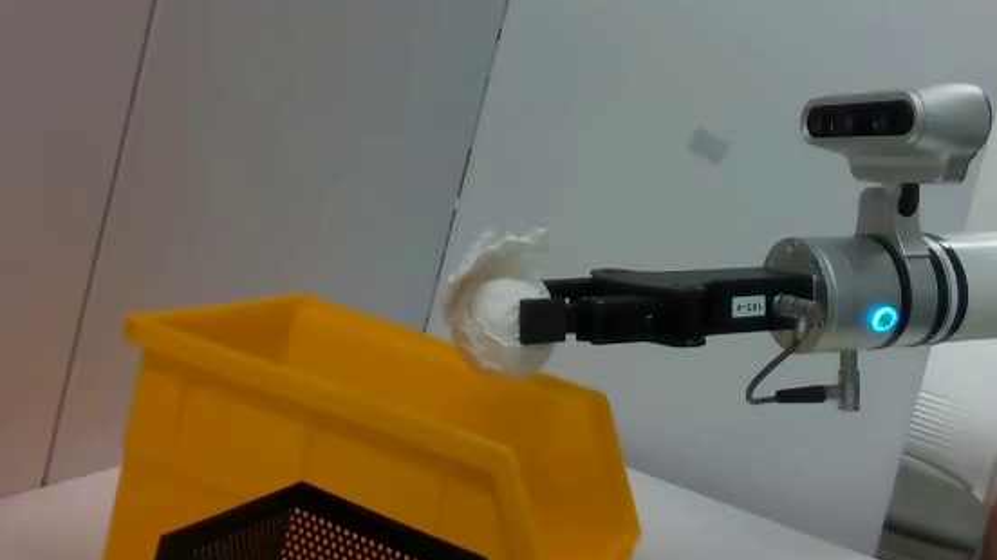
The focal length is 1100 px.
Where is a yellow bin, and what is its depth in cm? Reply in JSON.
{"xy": [262, 396], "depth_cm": 46.3}
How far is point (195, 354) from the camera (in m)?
0.468
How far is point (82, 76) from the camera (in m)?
0.534
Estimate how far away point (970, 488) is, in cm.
270.4
